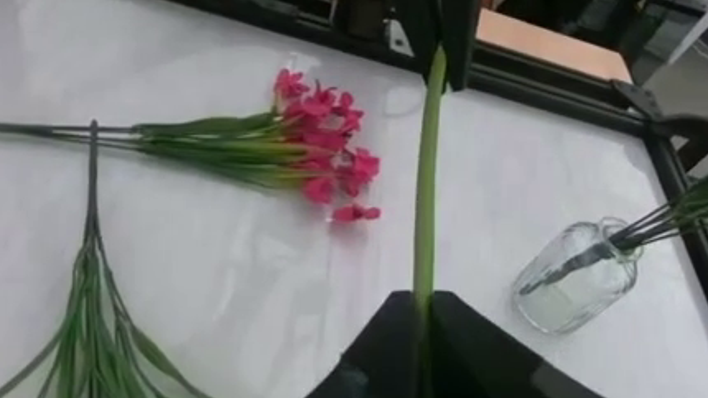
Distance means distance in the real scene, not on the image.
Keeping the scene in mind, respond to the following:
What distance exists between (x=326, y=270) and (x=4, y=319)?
19.7cm

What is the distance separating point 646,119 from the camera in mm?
612

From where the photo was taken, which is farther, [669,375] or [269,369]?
[669,375]

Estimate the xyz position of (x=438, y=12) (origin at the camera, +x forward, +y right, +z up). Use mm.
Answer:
(170, 27, 59)

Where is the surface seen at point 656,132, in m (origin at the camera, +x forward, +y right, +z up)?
(0.606, 0.351, 0.077)

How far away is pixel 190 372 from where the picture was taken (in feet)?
1.028

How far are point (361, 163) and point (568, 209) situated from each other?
0.219m

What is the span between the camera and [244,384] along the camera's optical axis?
0.318 m

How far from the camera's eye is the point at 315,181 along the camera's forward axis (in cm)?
41.2

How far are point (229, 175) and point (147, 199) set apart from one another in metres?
0.062

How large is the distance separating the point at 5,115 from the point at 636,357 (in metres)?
0.512

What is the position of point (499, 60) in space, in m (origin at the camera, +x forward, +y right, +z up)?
(0.609, 0.167, 0.159)

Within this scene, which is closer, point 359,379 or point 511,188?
point 359,379

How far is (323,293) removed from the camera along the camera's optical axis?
0.372m

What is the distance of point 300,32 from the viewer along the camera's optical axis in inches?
21.47

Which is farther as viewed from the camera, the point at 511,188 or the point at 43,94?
the point at 511,188

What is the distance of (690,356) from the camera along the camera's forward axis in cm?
43.0

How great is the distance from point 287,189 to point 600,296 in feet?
0.799

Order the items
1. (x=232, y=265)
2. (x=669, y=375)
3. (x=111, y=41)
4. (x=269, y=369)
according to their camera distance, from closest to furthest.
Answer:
(x=269, y=369), (x=232, y=265), (x=669, y=375), (x=111, y=41)

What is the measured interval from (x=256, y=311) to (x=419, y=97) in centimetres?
29.4

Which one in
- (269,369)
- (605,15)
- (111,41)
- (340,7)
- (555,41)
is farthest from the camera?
(605,15)

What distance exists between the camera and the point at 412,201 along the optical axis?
17.79 inches

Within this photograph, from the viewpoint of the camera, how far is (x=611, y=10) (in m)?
1.977
